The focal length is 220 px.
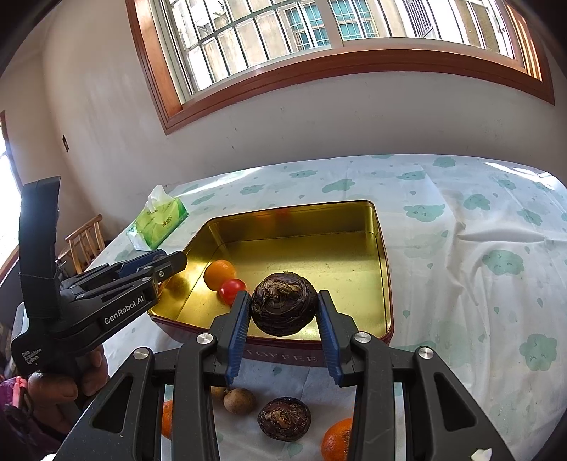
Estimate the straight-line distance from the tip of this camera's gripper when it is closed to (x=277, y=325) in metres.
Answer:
0.026

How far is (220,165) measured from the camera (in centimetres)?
80.8

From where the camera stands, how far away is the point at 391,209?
296mm

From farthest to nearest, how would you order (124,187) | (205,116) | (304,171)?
1. (124,187)
2. (205,116)
3. (304,171)

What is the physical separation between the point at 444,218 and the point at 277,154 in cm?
57.9

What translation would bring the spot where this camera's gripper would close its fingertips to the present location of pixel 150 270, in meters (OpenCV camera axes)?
(-0.103, -0.014, 0.016)

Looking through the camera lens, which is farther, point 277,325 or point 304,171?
point 304,171

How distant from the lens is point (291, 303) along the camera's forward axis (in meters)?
0.105

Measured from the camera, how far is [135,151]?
94.0 cm

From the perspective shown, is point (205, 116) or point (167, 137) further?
point (167, 137)

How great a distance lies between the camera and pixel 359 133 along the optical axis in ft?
1.789

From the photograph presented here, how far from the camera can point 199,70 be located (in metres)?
0.739

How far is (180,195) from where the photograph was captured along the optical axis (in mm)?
649

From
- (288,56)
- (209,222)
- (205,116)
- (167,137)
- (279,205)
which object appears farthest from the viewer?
(167,137)

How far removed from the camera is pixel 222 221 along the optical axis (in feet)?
1.037

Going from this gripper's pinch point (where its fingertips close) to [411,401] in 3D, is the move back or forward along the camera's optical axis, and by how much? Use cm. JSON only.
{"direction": "back", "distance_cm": 7.8}

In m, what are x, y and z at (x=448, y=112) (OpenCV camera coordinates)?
(0.451, -0.351, 0.383)

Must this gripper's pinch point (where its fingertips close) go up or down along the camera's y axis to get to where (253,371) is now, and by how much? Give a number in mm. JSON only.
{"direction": "down", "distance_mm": 78}

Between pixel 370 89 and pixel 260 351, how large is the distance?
631mm

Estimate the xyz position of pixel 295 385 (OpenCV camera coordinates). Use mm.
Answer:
(11, 117, 150)

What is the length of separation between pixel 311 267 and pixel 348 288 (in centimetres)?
5.4

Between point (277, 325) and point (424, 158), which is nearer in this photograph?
point (277, 325)

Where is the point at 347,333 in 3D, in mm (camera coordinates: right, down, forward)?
(26, 37, 79)

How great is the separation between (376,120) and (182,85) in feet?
2.793

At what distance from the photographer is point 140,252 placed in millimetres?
420

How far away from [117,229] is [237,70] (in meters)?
1.895

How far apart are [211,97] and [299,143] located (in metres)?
0.362
